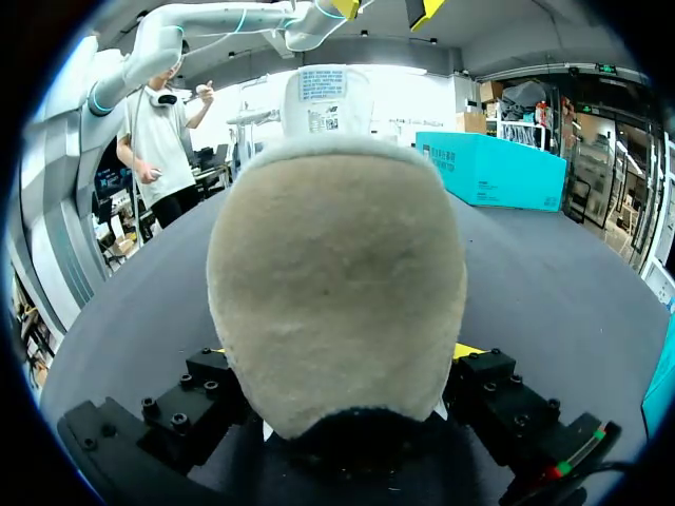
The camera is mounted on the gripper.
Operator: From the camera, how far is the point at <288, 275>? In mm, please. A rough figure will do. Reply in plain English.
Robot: Depth: 46 mm.
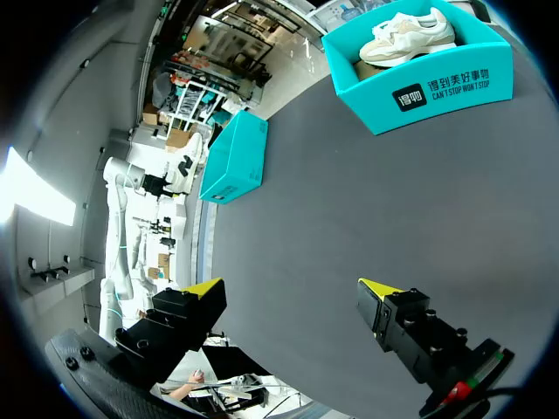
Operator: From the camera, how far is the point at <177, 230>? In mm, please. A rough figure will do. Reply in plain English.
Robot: Depth: 1870 mm.
